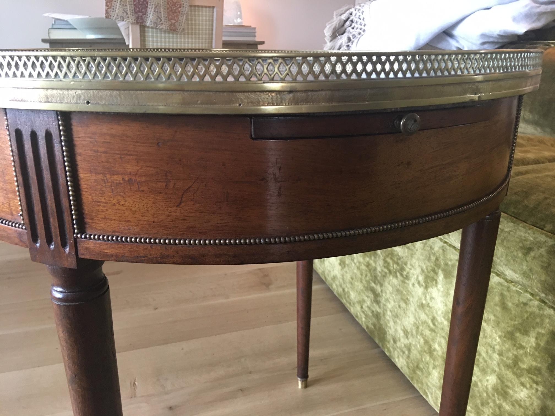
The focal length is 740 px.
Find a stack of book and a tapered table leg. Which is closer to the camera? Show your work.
Stack of book: at (76, 35), depth ≈ 245.7 cm
Tapered table leg: at (303, 319), depth ≈ 168.9 cm
Comparison: 168.9 < 245.7
Closer: tapered table leg
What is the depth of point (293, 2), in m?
3.25
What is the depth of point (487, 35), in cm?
170.5
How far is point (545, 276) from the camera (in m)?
1.33
